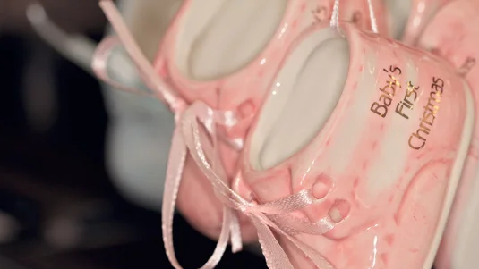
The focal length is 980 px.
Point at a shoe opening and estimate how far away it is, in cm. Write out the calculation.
Position in the image: (301, 98)
Edge pixels: (260, 168), (338, 34)
Size in the image = √((338 - 260)² + (168 - 34)²) = 155 px
Actual size ≈ 3.3 cm
Distance from the camera = focal length · actual size / size in the image = 980 · 3.3 / 155 = 20.9 cm
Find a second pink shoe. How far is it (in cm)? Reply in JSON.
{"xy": [355, 182], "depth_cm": 19.8}
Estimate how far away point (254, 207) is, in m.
0.20
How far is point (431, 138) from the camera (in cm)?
20.1
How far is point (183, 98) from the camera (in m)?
0.22
